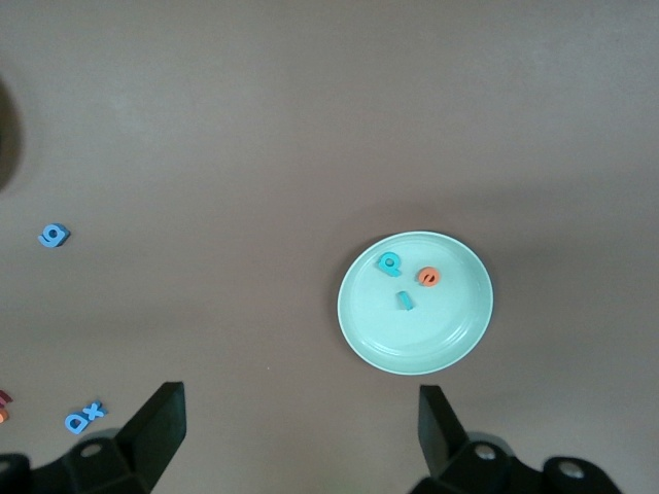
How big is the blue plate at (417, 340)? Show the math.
Actual span ~ 19.7 cm
Edge pixels: (338, 303), (492, 303)
Span in the image = 492 - 338 = 154 px
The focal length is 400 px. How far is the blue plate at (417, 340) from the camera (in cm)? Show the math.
Depth = focal length * actual span / span in the image = 400 * 19.7 / 154 = 51.2 cm
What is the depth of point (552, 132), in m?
0.474
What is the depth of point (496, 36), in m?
0.446
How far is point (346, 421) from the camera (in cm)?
58.4
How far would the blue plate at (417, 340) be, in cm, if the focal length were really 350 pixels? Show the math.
Depth = focal length * actual span / span in the image = 350 * 19.7 / 154 = 44.8 cm
